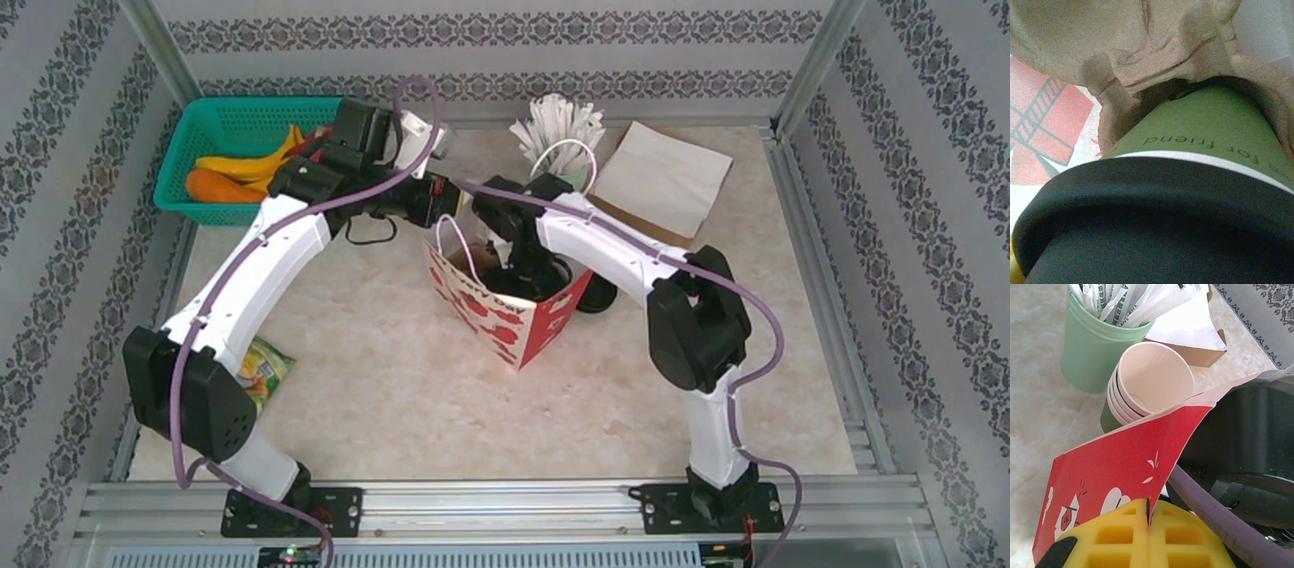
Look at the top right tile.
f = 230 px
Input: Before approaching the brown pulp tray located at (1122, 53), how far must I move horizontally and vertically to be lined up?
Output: Left 26 millimetres / up 63 millimetres
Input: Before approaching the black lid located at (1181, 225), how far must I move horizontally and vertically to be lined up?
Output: Right 1 millimetre / up 35 millimetres
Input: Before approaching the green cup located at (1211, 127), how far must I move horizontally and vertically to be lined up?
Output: Right 11 millimetres / up 45 millimetres
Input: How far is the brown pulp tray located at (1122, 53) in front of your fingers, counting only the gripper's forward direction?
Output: Roughly 52 millimetres
